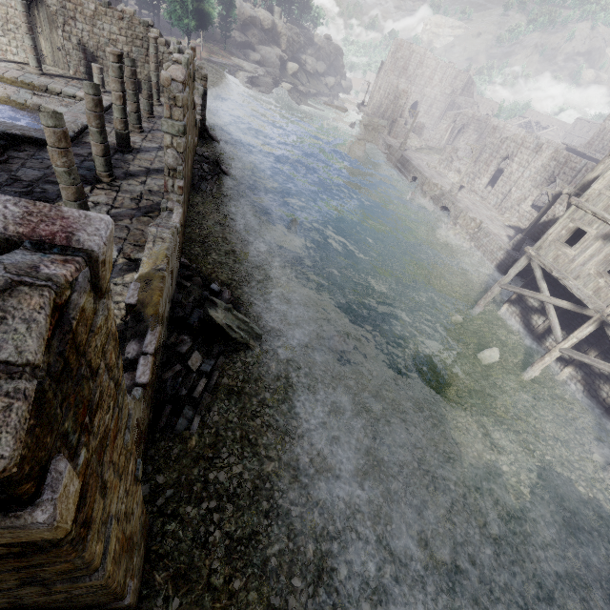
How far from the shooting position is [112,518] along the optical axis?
2490mm

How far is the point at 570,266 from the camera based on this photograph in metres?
14.4

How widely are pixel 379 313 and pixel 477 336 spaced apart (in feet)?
19.6

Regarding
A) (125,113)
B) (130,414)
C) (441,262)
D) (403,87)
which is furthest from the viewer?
(403,87)

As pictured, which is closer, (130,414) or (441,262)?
(130,414)

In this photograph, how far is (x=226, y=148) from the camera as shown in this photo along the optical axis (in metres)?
27.5

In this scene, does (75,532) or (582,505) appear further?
(582,505)

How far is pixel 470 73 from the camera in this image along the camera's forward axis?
68.1m

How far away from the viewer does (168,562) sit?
6121 mm

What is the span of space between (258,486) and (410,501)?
487cm

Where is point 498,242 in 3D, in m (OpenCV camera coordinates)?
(15.37, -4.95, 24.17)

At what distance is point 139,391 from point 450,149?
1799 inches

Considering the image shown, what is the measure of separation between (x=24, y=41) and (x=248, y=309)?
25.3 m

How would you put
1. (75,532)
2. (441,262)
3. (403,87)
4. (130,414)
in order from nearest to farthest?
(75,532), (130,414), (441,262), (403,87)

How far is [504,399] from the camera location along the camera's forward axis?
14125mm

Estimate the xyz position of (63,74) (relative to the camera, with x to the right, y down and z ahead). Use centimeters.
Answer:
(-1687, -1607, 2130)

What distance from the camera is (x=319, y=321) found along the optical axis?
1453 cm

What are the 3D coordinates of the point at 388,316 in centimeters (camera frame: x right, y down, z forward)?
(453, 65, 1656)

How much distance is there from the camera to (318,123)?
50656 millimetres

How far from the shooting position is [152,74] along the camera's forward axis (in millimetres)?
20891

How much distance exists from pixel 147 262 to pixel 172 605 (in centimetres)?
712

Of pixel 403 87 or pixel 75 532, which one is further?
pixel 403 87

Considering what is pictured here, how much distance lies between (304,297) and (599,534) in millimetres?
13924
